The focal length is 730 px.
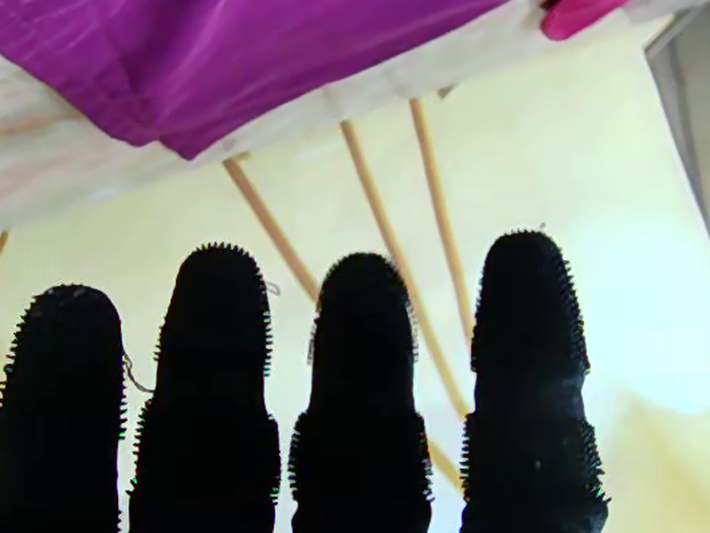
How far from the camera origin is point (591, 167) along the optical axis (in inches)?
25.36

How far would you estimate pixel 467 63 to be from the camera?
0.520 meters

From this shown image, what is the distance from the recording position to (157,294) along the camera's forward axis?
1.683 feet

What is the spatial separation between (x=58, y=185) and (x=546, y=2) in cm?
30.5

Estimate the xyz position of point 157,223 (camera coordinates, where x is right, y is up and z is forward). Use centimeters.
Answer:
(-13.9, 3.0, 51.9)

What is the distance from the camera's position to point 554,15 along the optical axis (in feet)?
1.482

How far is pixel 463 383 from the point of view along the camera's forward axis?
0.582 meters

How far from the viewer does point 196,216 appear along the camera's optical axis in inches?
20.84

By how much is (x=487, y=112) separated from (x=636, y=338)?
236 millimetres

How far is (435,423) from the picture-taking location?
57.0cm

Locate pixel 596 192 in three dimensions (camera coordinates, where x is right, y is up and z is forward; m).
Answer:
(0.212, 0.064, 0.644)

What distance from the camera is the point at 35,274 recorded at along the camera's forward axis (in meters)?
0.487

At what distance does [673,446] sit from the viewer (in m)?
0.637

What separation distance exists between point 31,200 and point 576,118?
0.453 m

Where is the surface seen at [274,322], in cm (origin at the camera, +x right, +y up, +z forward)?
(-5.9, -4.2, 54.0)

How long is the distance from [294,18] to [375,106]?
24.0 centimetres
